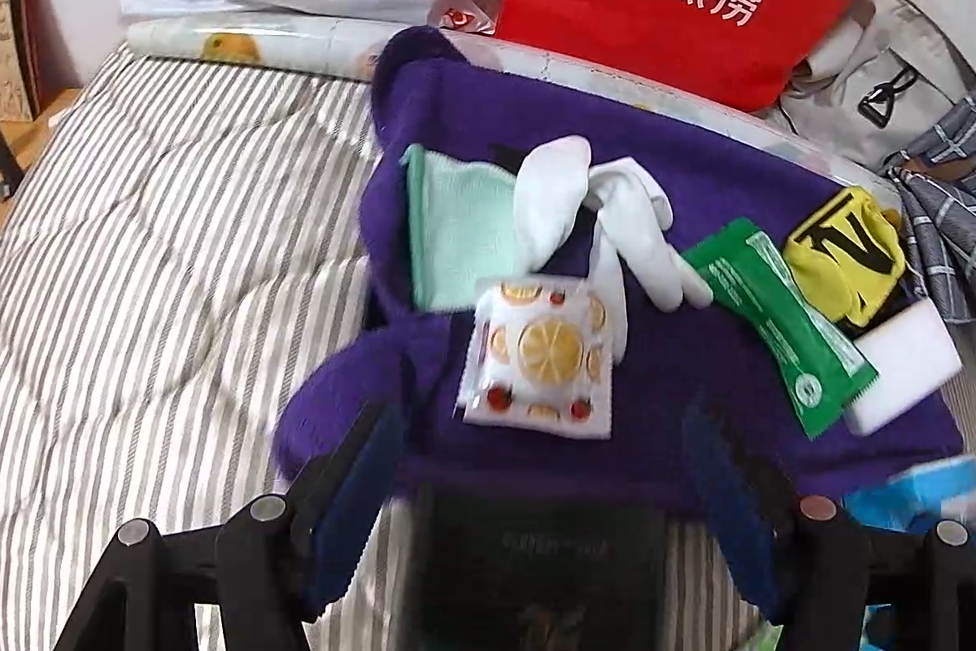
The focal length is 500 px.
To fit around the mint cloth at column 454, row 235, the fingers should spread 1.8 inches.
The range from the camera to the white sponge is 8.8 inches.
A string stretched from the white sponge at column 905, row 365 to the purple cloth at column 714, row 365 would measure 4.7 inches.
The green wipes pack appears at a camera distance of 9.7 inches.
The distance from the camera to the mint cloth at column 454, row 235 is 8.1 inches.
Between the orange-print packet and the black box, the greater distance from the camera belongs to the orange-print packet.
